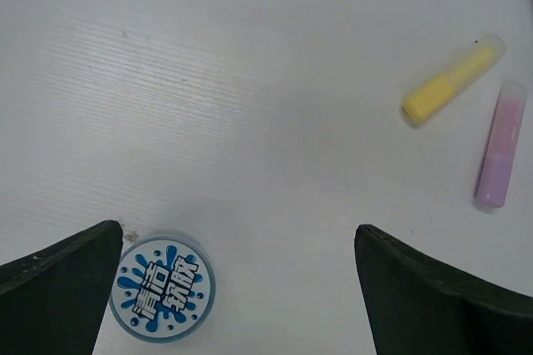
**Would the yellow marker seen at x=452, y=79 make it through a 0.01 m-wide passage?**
nope

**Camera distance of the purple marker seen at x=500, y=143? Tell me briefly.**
Somewhere near 0.339 m.

